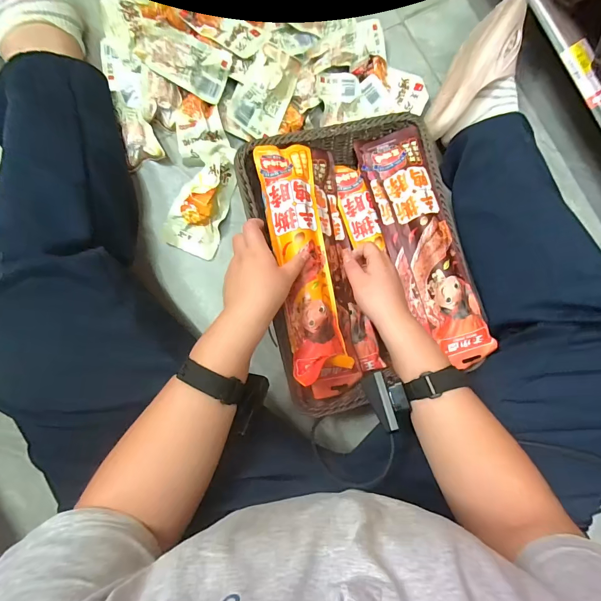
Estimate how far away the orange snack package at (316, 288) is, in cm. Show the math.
Edges: (269, 144), (313, 385)
Physical size ≈ 32.5 cm
Size in the image = √((313 - 269)² + (385 - 144)²) = 245 px
Focal length ≈ 350 px
Depth = focal length · physical size / size in the image = 350 · 32.5 / 245 = 46.4 cm
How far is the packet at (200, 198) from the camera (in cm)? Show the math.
Edges: (224, 148), (192, 255)
Physical size ≈ 17.2 cm
Size in the image = √((224 - 192)² + (255 - 148)²) = 112 px
Depth = focal length · physical size / size in the image = 350 · 17.2 / 112 = 53.8 cm
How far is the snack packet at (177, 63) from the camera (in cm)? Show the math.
Edges: (138, 40), (227, 81)
Physical size ≈ 14.6 cm
Size in the image = √((227 - 138)² + (81 - 40)²) = 98 px
Depth = focal length · physical size / size in the image = 350 · 14.6 / 98 = 52.1 cm
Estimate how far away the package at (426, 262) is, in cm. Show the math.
Edges: (382, 137), (470, 369)
Physical size ≈ 36.6 cm
Size in the image = √((470 - 382)² + (369 - 137)²) = 248 px
Depth = focal length · physical size / size in the image = 350 · 36.6 / 248 = 51.7 cm
